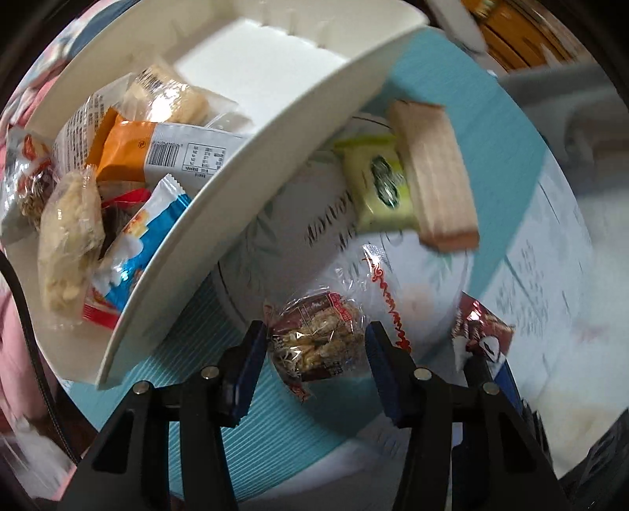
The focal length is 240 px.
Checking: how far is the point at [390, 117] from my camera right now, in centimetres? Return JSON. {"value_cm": 15.8}
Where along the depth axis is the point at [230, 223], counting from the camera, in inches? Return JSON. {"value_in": 4.6}
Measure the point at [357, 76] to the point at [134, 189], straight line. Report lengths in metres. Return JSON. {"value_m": 0.145}
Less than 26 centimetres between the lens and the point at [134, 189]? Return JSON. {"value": true}
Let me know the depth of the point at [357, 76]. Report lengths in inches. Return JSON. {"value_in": 3.7}
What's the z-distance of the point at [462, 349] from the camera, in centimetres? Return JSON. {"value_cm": 13.4}
